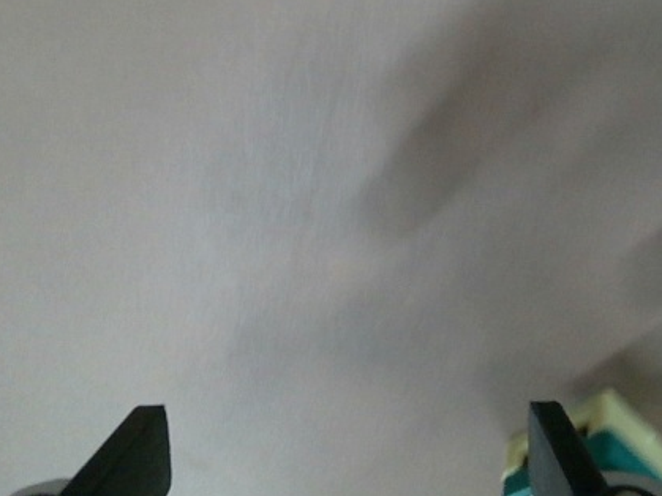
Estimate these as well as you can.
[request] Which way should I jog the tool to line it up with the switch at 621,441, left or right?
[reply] The switch at 621,441? right.
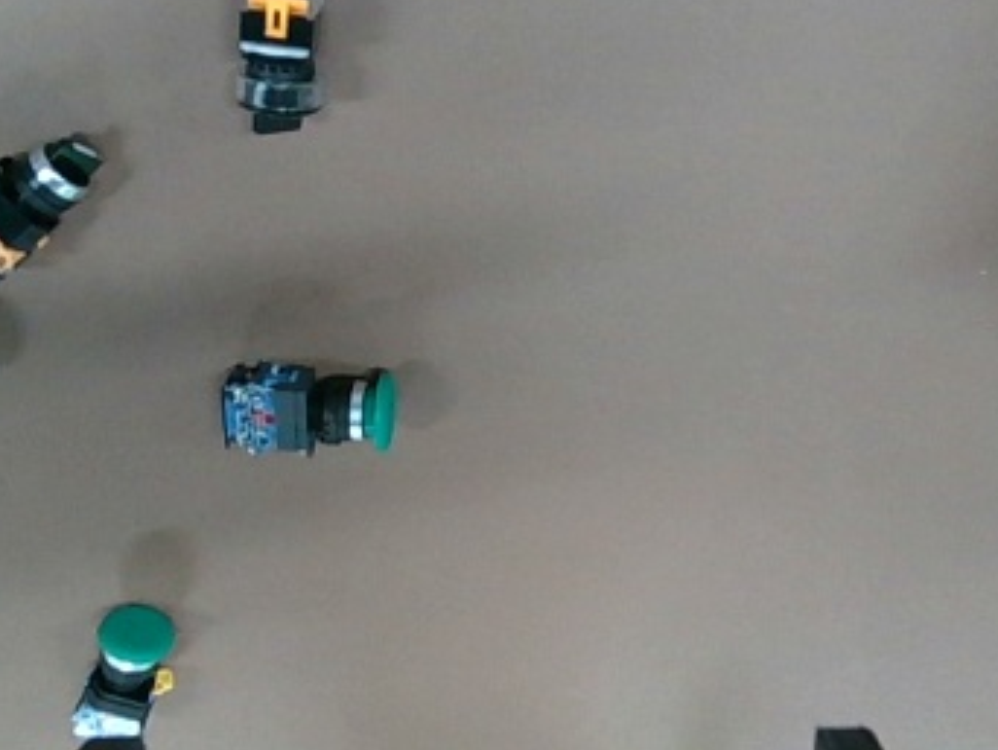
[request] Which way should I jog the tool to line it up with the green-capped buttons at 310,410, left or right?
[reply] The green-capped buttons at 310,410? left.
